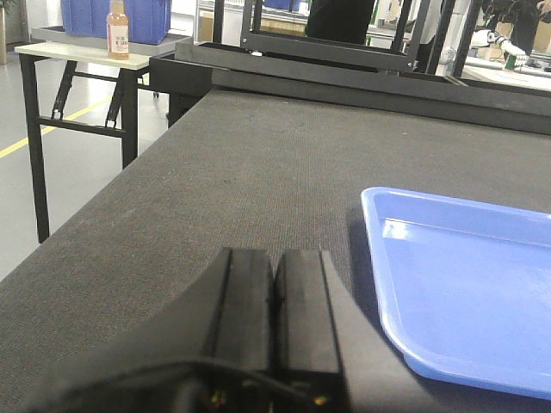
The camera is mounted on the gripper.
> How far into the scene is the spot at pixel 267,94, counting from the camera (millimeters)?
1037 millimetres
> How far into the scene is the side table near 78,53, counting from the camera (millimeters)?
1470 millimetres
> How far into the scene is the small bottle near 117,29, counting from the camera (millimeters)?
1408 millimetres
> How far into the scene is the blue tray near 465,293, counting from the camera (millimeters)?
379 millimetres
